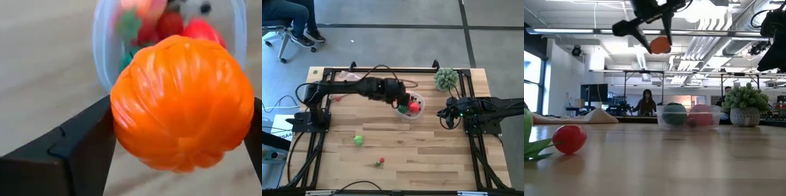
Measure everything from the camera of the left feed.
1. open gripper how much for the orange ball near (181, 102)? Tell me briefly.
The orange ball near (181, 102) is approximately 4.8 centimetres in width.
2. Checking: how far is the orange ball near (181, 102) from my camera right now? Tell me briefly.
Seen from the camera, the orange ball near (181, 102) lies at a depth of 7.7 centimetres.
